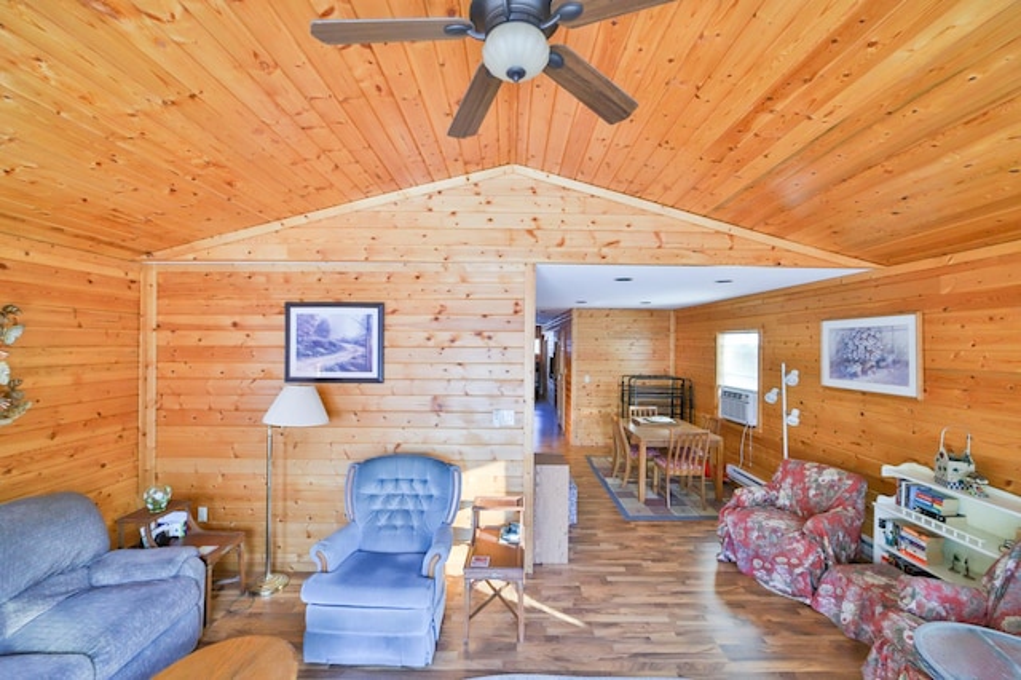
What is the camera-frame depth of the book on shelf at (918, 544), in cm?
279.3
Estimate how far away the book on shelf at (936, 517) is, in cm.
264.8
